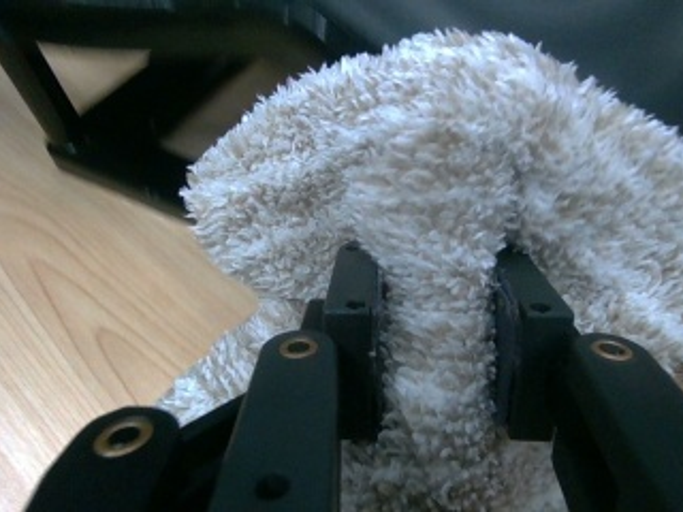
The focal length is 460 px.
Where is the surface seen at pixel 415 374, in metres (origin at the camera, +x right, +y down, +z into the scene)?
(0.014, 0.023, 0.087)

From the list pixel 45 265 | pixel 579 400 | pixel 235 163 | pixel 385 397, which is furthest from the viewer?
pixel 45 265

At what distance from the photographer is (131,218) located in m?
0.227

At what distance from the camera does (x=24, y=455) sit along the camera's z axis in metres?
0.170

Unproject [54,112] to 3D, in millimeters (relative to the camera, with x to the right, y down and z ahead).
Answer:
(-132, -67, 225)

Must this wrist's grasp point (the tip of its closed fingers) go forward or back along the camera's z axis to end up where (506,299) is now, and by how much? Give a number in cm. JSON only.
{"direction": "back", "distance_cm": 2.8}

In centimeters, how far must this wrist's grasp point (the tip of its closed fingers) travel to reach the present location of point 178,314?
12.4

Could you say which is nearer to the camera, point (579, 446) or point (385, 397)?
point (579, 446)

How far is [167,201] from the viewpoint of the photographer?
224 millimetres

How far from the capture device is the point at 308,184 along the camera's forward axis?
10.4 centimetres

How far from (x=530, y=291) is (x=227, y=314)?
0.144 m

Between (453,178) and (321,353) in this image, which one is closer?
(321,353)

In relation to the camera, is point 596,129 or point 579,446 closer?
point 579,446

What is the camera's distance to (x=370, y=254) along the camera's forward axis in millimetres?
100

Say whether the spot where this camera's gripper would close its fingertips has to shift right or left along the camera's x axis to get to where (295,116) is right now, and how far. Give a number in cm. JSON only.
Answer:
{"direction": "left", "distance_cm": 2.9}

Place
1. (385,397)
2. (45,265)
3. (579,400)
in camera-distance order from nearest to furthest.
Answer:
(579,400) < (385,397) < (45,265)

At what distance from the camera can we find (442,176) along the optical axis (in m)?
0.093

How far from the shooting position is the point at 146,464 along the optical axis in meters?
0.055

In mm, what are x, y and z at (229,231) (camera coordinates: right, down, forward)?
(-27, -6, 114)

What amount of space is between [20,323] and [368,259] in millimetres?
170

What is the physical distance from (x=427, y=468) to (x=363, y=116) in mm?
72

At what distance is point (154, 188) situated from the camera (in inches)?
8.92

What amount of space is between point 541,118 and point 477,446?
6.6 cm

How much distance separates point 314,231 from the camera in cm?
11.0

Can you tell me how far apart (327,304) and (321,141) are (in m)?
0.040

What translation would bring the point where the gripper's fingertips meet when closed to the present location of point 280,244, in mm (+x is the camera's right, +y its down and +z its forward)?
(-33, -11, 1)

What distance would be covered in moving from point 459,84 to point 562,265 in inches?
1.78
